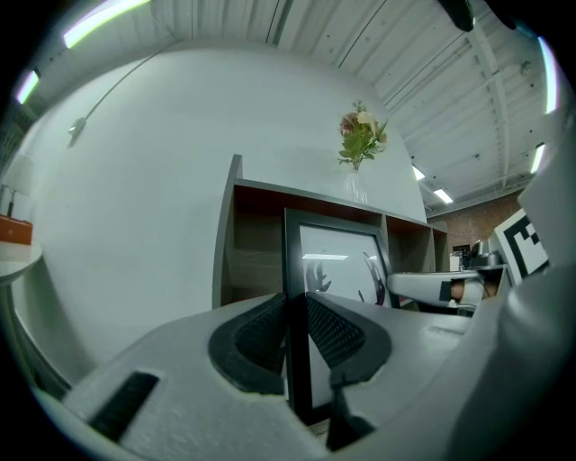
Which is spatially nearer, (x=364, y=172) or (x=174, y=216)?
(x=174, y=216)

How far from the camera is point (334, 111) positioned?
50.7cm

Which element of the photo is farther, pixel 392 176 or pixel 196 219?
pixel 392 176

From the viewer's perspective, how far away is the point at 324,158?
413mm

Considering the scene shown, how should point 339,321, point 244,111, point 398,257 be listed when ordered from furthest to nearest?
1. point 398,257
2. point 244,111
3. point 339,321

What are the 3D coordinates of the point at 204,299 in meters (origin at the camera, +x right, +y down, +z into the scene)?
(-0.187, 0.150, 0.245)

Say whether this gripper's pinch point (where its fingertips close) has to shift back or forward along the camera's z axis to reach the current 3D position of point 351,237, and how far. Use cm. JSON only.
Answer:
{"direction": "forward", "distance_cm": 4.6}

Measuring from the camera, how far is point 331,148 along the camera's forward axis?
0.43 m

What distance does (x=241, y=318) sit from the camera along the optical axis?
0.07 metres

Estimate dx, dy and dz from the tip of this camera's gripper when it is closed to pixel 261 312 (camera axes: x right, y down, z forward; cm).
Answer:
(-2.7, 0.0, -3.2)

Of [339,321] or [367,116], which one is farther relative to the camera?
[367,116]

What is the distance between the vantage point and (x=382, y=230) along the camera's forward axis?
0.853ft

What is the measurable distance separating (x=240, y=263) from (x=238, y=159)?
0.672ft

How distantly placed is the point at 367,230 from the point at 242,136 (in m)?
0.41

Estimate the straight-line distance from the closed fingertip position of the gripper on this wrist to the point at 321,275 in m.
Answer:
0.03

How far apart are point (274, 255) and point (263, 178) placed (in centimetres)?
19.7

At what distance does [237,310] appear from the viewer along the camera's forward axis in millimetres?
78

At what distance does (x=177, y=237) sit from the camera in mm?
252

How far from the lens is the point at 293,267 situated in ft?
0.40

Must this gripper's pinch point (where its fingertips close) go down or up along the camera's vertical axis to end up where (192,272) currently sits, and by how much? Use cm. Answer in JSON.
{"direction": "down", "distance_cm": 3.9}

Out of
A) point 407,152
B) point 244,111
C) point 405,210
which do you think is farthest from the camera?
point 407,152

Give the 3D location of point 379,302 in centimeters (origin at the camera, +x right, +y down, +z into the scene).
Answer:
(10.4, 8.5, 13.3)

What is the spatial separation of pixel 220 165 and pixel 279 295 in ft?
1.14

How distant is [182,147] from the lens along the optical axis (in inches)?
11.18

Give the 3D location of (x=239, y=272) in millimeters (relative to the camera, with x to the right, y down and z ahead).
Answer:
(-111, 92, 275)

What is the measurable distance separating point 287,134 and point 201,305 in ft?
1.75

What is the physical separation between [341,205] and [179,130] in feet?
1.66
